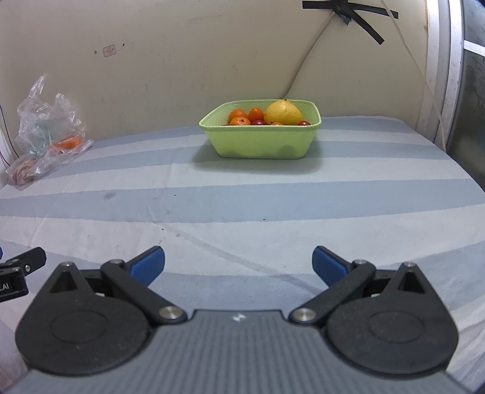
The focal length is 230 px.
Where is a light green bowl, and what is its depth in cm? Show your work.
Pixel: (261, 142)
Edge pixels: (201, 128), (317, 129)
Span in pixels = √((317 - 201)² + (129 - 128)²) = 116 px
Real span ≈ 15.7 cm
Distance from the camera = focal length × real span / span in pixels = 230 × 15.7 / 116 = 31.1 cm
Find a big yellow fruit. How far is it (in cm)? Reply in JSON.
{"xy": [283, 112], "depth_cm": 35.0}
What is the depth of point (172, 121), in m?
0.501
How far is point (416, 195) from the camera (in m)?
0.225
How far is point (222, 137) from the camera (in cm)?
30.9
